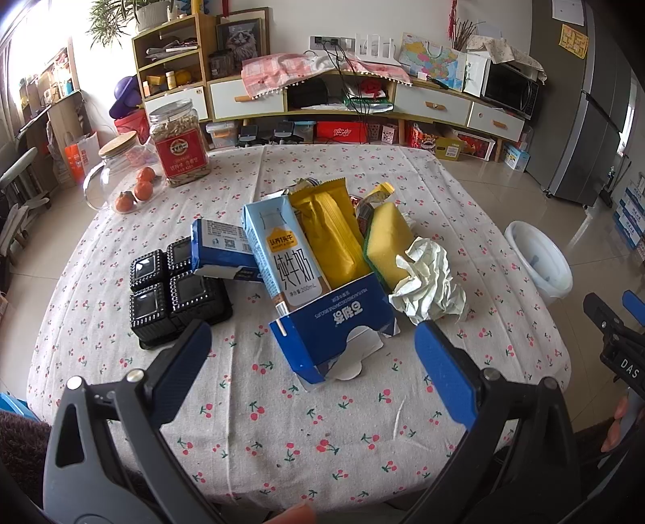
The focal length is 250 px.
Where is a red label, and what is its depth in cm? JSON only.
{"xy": [179, 145], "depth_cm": 35.9}
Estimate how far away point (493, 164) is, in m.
1.25
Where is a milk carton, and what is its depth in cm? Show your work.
Pixel: (282, 254)
Edges: (256, 263), (307, 240)
Size in pixels = √((307 - 256)² + (263 - 240)²) = 56 px
True size ≈ 5.2 cm
Depth = focal length · true size / size in pixels = 250 · 5.2 / 56 = 23.2 cm
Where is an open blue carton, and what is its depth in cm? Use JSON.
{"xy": [335, 331], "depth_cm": 19.2}
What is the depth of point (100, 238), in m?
0.32
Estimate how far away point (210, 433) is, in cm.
15.6
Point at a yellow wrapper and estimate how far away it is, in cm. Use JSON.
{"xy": [329, 234], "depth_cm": 25.3}
